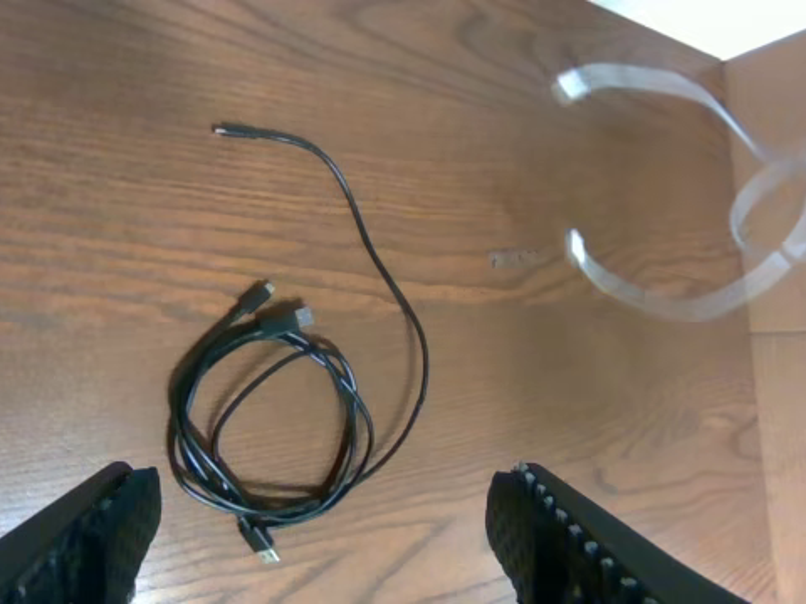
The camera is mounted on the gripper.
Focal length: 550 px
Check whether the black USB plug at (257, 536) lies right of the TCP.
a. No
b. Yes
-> a
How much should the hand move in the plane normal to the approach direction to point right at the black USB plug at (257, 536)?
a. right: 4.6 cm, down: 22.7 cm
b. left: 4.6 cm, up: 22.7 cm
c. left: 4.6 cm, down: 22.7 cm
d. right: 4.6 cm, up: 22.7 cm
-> c
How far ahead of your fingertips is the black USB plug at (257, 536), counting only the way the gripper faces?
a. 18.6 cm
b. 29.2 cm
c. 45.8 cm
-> a
